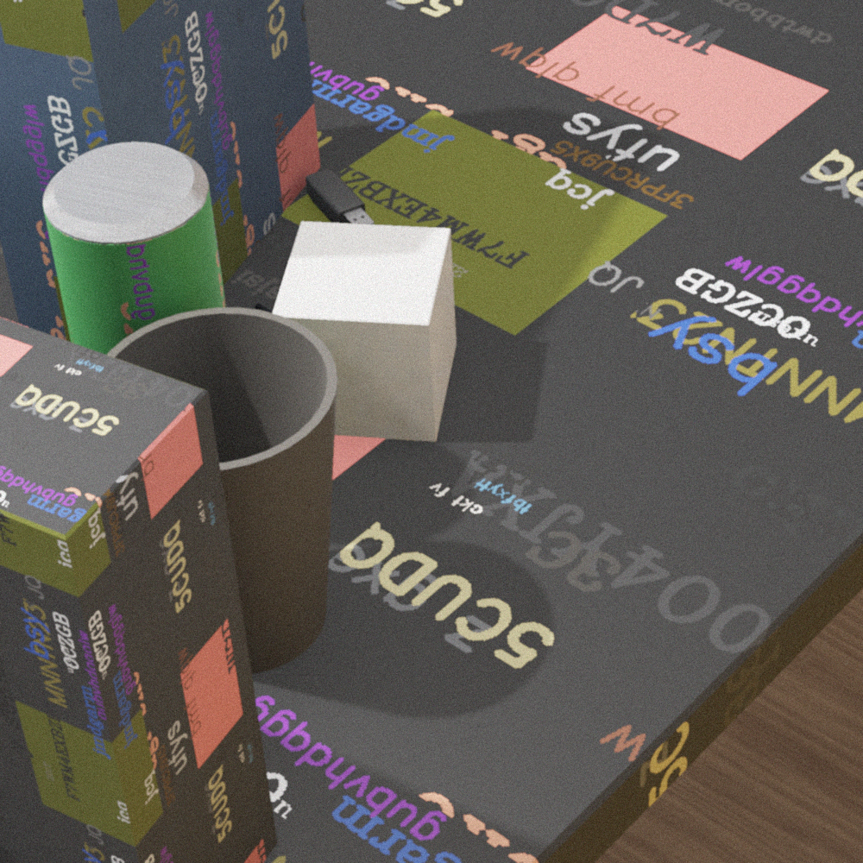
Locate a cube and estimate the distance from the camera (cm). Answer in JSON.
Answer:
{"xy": [378, 321], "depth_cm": 75.0}

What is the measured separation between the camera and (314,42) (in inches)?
39.10

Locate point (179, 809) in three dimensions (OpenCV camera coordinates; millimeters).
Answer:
(-69, 103, 587)

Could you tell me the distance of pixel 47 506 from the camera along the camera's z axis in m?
0.501

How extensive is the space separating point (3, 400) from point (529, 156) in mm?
429

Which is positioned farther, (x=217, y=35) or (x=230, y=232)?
(x=230, y=232)

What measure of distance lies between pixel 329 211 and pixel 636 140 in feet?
0.461

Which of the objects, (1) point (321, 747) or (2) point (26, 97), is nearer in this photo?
(1) point (321, 747)

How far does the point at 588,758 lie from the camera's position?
672 mm

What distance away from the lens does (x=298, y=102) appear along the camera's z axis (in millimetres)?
881

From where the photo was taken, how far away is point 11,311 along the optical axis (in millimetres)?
854

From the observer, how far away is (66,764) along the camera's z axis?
0.562 metres

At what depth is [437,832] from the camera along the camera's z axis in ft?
2.144

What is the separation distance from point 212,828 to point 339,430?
0.700 feet

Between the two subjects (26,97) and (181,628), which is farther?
(26,97)

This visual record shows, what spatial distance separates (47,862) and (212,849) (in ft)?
0.153

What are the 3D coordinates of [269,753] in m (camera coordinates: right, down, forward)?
(-0.051, 0.102, 0.680)

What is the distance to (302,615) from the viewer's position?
0.697 m
